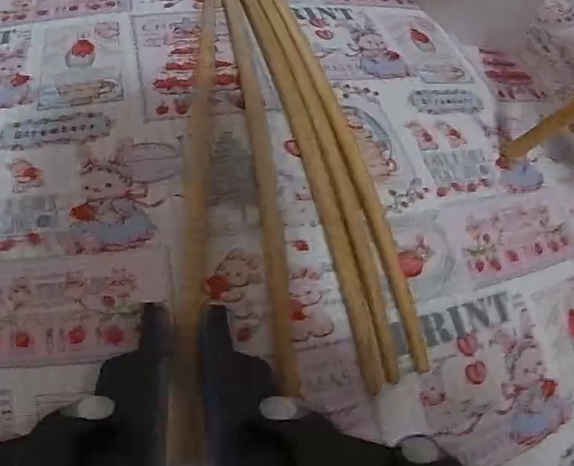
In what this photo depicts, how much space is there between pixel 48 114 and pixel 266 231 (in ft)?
0.313

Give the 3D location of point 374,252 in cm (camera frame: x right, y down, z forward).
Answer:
(3.0, 0.7, 15.8)

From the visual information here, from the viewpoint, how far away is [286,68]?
0.189 m

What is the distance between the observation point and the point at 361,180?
6.57 inches

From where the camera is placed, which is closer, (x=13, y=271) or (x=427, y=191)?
(x=13, y=271)

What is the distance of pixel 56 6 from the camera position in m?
0.191

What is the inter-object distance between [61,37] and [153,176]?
0.094 m

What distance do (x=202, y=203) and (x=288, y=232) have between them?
0.099ft

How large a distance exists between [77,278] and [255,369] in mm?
67

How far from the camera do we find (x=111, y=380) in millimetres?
85

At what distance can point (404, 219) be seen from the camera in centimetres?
16.7

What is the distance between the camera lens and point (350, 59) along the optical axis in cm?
20.8

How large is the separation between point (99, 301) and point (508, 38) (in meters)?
0.260

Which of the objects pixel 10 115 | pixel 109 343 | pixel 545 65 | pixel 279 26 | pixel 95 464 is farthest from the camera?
pixel 545 65

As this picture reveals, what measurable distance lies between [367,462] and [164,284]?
8.6 cm

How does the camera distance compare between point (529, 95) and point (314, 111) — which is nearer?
point (314, 111)

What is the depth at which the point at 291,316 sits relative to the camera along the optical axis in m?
0.139

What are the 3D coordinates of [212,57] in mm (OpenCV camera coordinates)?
(-30, -76, 189)

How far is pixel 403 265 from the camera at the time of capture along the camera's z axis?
0.157 metres

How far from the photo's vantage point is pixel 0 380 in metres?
0.108

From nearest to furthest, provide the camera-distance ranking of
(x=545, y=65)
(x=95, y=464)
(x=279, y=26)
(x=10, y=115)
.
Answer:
(x=95, y=464)
(x=10, y=115)
(x=279, y=26)
(x=545, y=65)

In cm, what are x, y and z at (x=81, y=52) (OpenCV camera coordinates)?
(-8.7, -8.0, 17.7)
